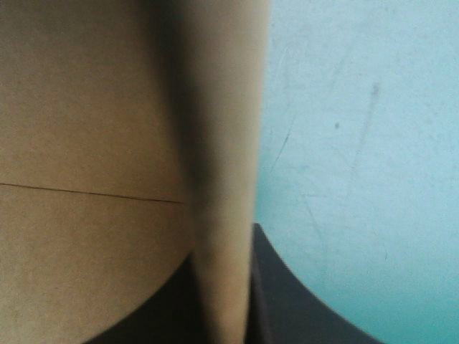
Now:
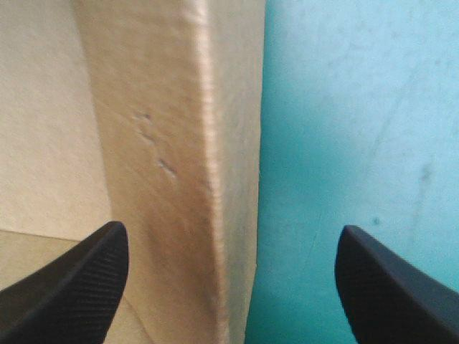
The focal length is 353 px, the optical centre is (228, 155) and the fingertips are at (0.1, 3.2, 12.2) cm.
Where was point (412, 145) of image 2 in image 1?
[366, 68]
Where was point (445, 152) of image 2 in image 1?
[390, 75]
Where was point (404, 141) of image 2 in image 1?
[361, 63]
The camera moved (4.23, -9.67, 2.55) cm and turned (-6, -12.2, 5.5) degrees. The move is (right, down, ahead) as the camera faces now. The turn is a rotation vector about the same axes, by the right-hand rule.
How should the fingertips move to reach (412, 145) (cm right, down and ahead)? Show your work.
Match in image 1: (366, 68)
Lens distortion: small
Without the rotation = (366, 68) rotated by (6, 12.2, -5.5) degrees = (457, -4)
Parallax in y = -4 - 145 = -149 px
Pixels from centre = -4 - 155 = -159 px
Depth = (focal length * move down - pixels from centre * move ahead) / parallax = (353 * (-9.67) - (-159) * 2.55) / (-149) = (-3413.51 - (-405.45)) / (-149) = -3008.06 / (-149) = 20.2 cm
Right of the camera ≈ 10.4 cm
Down from the camera ≈ -0.6 cm
From the fingertips = (right, down, depth) - fingertips = (10.4, -0.6, 20.2) - (0.1, 3.2, 12.2) = (10.3, -3.8, 8.0) cm
Is that point where the fingertips would close? no
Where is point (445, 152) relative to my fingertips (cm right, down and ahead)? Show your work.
Match in image 1: (390, 75)
Lens distortion: small
Without the rotation = (390, 75) rotated by (6, 12.2, -5.5) degrees = (488, -1)
Parallax in y = -1 - 152 = -153 px
Pixels from centre = -1 - 155 = -156 px
Depth = (focal length * move down - pixels from centre * move ahead) / parallax = (353 * (-9.67) - (-156) * 2.55) / (-153) = (-3413.51 - (-397.8)) / (-153) = -3015.71 / (-153) = 19.7 cm
Right of the camera = (x - centre x) * depth / focal length = (445 - 228) * 19.7 / 353 = 12.1 cm
Down from the camera = (y - centre y) * depth / focal length = (152 - 155) * 19.7 / 353 = -0.2 cm
From the fingertips = (right, down, depth) - fingertips = (12.1, -0.2, 19.7) - (0.1, 3.2, 12.2) = (12.0, -3.4, 7.5) cm
Is that point where the fingertips would close? no
